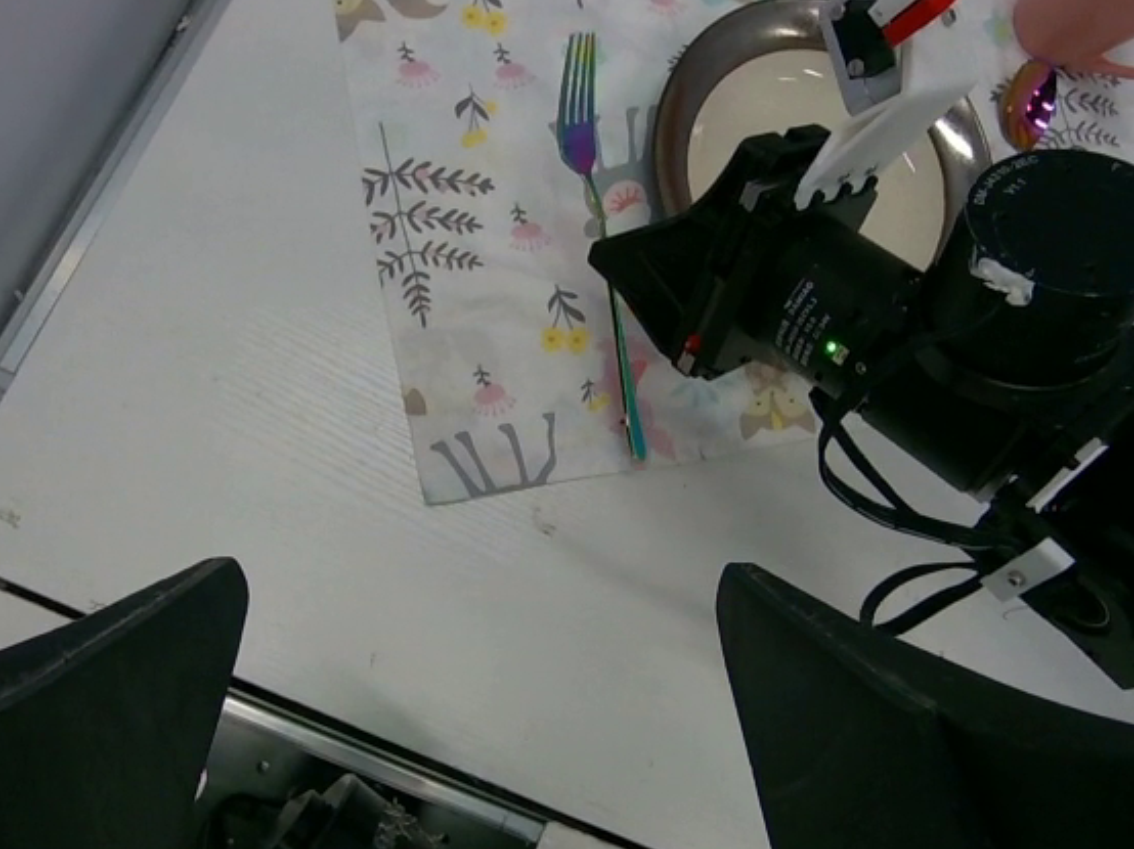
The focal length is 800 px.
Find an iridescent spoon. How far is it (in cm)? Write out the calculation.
Pixel: (1026, 103)
Edges: (1001, 95), (1051, 114)
Apparent size = sqrt((1051 - 1001)^2 + (114 - 95)^2) = 53 px
True size ≈ 3.4 cm
Depth = focal length * true size / apparent size = 800 * 3.4 / 53 = 51.3 cm
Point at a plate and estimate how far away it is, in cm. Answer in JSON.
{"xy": [754, 72], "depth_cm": 48.6}
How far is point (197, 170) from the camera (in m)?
0.43
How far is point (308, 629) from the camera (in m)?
0.42
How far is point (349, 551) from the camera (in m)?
0.43
